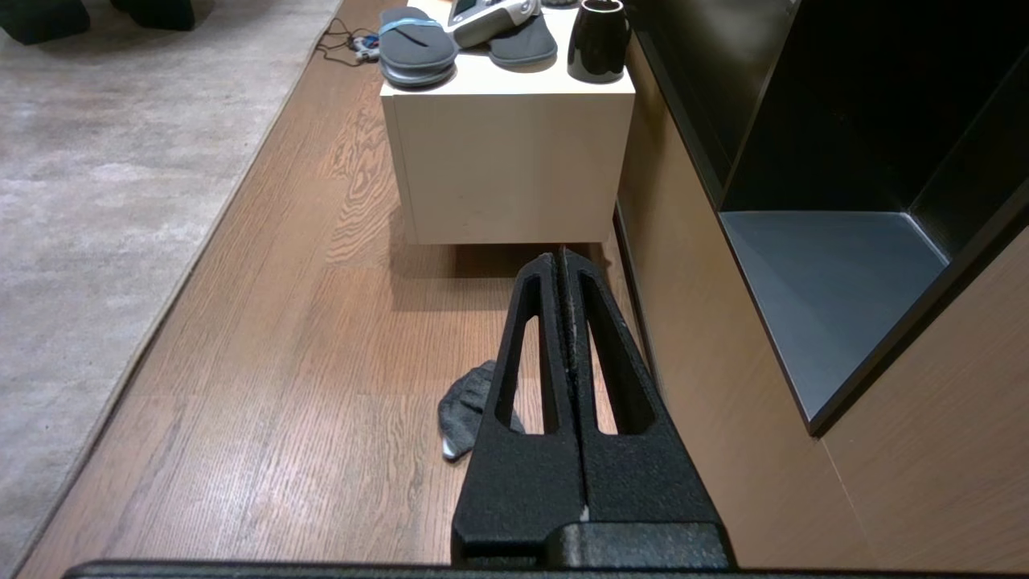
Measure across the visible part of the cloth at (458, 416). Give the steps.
Real span ≈ 14.6 cm
Opposite edges: (447, 459), (471, 370)
Apparent span = √((471 - 447)² + (459 - 370)²) = 92 px
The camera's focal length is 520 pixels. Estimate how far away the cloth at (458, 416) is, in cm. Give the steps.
Depth = focal length × real span / apparent span = 520 × 14.6 / 92 = 82.5 cm
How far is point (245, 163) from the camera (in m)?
1.323
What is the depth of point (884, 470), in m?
0.337
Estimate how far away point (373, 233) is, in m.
1.153
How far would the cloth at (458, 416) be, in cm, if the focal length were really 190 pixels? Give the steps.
Depth = focal length × real span / apparent span = 190 × 14.6 / 92 = 30.2 cm
